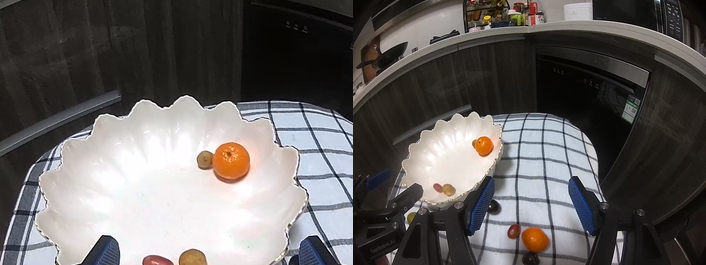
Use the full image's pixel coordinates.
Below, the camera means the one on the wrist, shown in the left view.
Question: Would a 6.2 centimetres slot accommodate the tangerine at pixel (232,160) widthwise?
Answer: yes

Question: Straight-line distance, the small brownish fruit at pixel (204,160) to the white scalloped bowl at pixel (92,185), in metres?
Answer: That's roughly 0.148 metres.

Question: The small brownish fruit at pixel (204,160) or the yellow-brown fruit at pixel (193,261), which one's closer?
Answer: Going with the yellow-brown fruit.

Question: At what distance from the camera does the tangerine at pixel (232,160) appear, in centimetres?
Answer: Around 31.4 centimetres.

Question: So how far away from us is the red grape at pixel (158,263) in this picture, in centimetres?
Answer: That's 23.6 centimetres.

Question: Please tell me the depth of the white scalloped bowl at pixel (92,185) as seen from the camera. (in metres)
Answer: The camera is 0.309 metres from the white scalloped bowl at pixel (92,185).

